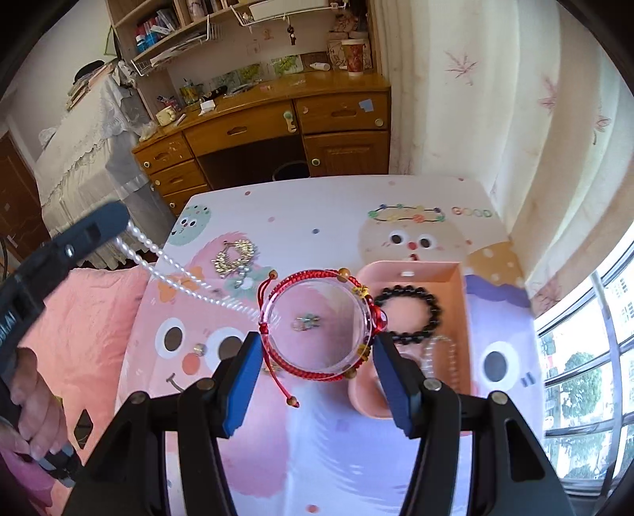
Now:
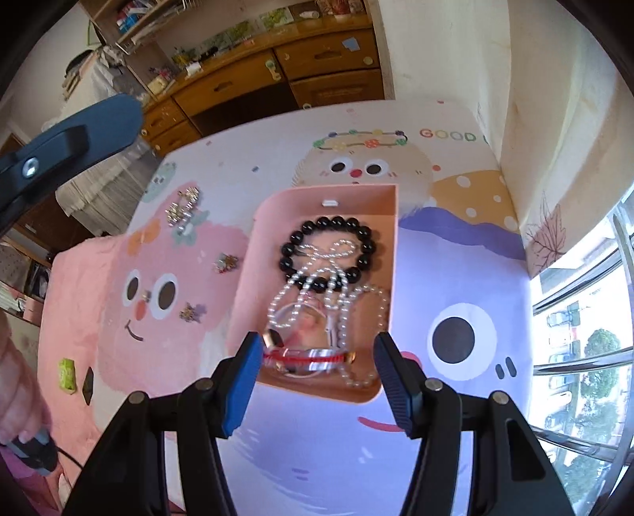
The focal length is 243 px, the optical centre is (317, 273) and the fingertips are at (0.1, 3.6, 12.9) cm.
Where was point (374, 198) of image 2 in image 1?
[440, 272]
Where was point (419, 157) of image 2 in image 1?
[455, 232]
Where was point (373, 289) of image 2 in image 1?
[443, 339]
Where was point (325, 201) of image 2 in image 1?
[403, 272]
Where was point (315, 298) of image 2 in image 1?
[403, 349]
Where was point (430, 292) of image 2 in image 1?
[478, 336]
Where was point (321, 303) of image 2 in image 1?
[410, 353]
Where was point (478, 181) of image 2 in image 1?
[497, 252]
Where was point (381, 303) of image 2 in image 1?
[451, 348]
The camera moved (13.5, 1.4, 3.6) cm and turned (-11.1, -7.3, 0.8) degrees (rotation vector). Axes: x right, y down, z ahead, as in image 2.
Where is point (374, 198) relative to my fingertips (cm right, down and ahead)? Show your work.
In image 1: (440, 272)
Lens distortion: too large to triangulate
Depth ~ 21.4 cm
Right of the camera ~ 5.2 cm
Down from the camera ~ -7.0 cm
Offset = (right, down, depth) - fingertips = (5.2, -7.0, 21.4) - (0.1, 3.6, 12.9) = (5.1, -10.6, 8.5) cm
Between the fingers? no
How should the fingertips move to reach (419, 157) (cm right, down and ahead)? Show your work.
In image 1: (455, 232)
Lens distortion: too large to triangulate
Depth ~ 25.5 cm
Right of the camera ~ 12.5 cm
Down from the camera ~ -14.2 cm
Offset = (right, down, depth) - fingertips = (12.5, -14.2, 25.5) - (0.1, 3.6, 12.9) = (12.4, -17.8, 12.6) cm
Between the fingers? no
